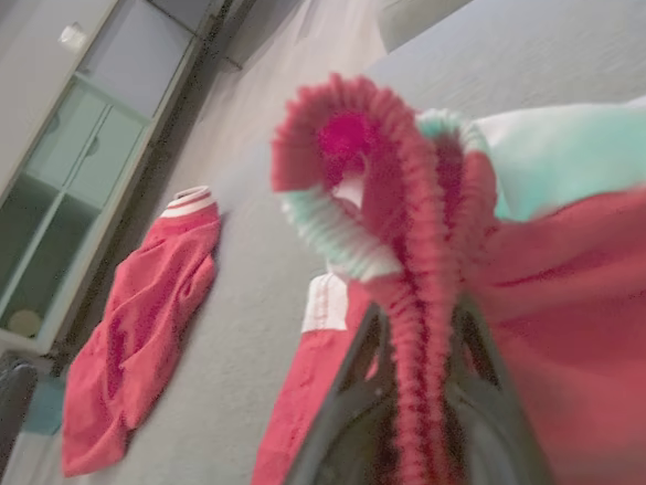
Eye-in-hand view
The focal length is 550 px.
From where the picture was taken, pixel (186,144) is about 251 centimetres away.
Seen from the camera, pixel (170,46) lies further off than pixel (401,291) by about 250 centimetres.
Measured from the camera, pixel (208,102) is 256 centimetres away.
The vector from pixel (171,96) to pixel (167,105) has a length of 5 centimetres.
